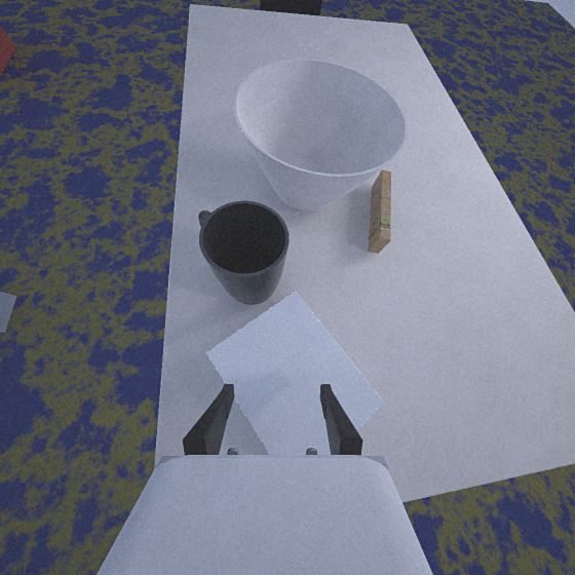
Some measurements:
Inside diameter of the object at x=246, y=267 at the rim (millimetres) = 67
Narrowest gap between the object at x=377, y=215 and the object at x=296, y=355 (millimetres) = 138
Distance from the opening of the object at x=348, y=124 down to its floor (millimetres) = 98
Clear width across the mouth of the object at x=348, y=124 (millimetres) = 184
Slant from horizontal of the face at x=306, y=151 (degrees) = 64
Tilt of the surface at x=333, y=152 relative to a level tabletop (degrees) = 65
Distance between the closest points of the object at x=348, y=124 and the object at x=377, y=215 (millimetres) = 34
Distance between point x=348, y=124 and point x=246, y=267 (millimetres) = 244
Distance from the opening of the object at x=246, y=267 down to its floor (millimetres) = 92
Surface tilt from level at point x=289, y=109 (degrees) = 66
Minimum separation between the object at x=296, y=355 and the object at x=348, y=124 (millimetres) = 109
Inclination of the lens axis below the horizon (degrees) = 69
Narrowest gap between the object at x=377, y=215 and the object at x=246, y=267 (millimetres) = 129
